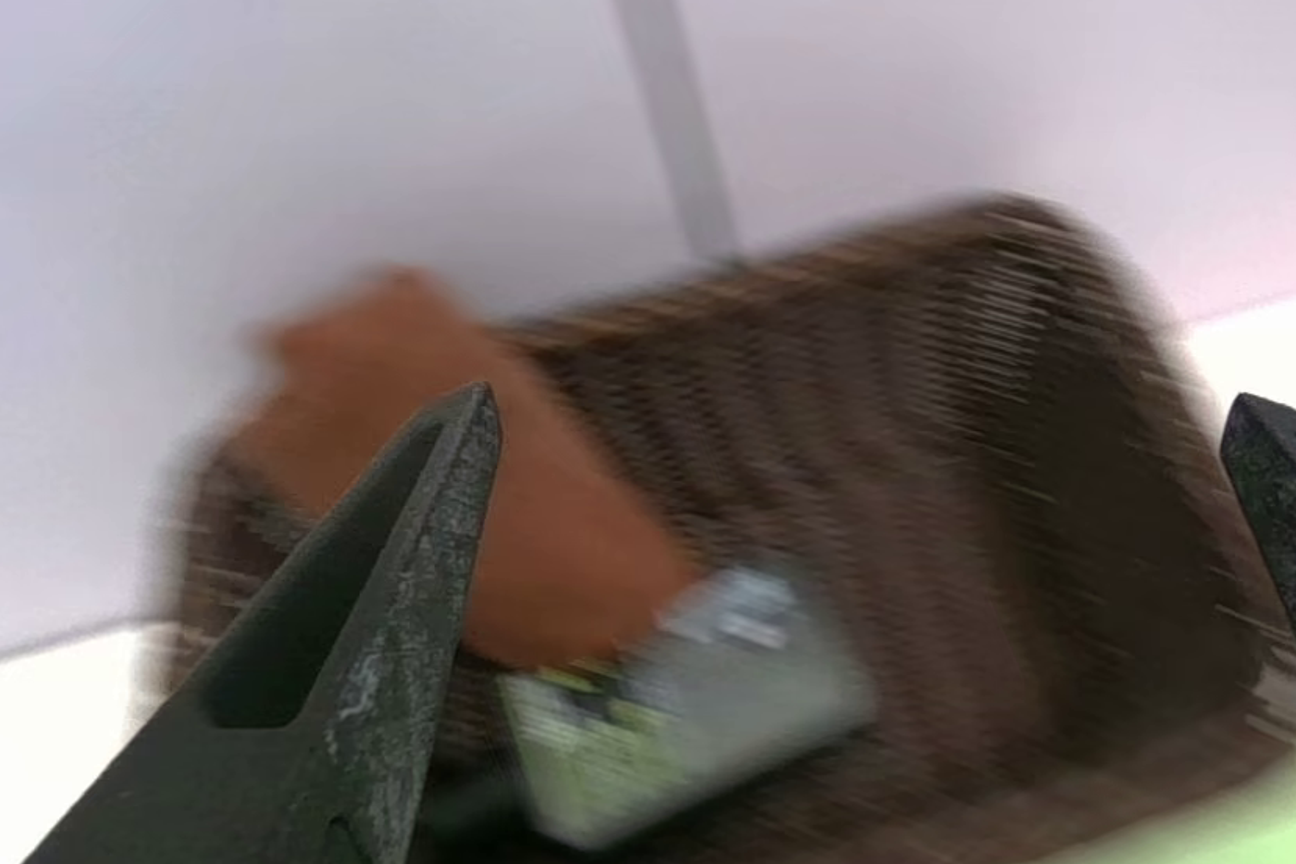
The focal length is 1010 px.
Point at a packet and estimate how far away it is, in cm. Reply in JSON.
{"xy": [691, 694], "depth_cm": 31.4}
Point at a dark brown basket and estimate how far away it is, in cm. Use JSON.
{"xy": [1006, 505], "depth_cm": 36.4}
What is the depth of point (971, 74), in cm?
32.1
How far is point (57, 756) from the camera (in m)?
0.383
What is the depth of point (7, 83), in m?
0.252
